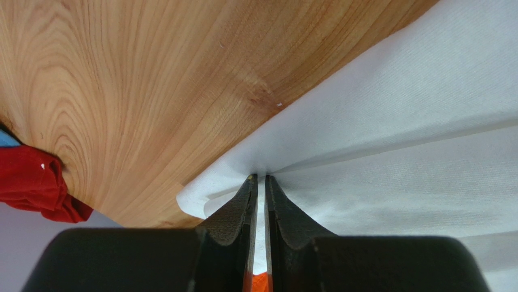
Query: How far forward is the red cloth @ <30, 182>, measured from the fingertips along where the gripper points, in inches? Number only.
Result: 2.1
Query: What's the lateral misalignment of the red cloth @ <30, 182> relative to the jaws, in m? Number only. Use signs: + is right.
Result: -0.227
